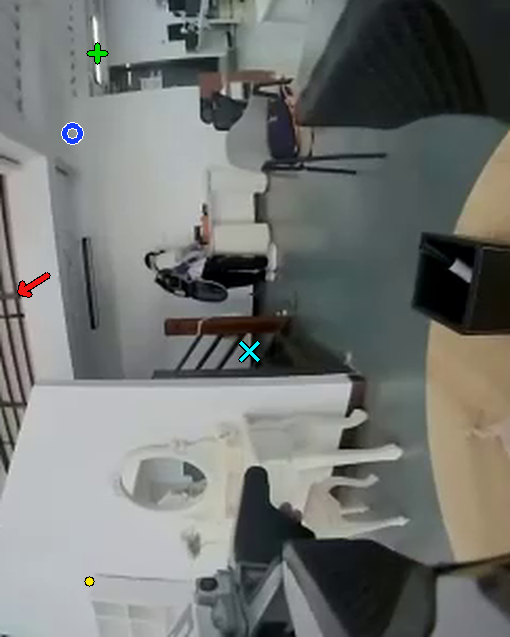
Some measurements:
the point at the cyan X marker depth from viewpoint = 4.65m
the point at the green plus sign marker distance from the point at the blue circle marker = 1.89m
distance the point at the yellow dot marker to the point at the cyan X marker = 3.46m
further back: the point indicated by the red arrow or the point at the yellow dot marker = The point indicated by the red arrow
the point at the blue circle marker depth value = 3.41m
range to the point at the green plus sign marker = 3.91m
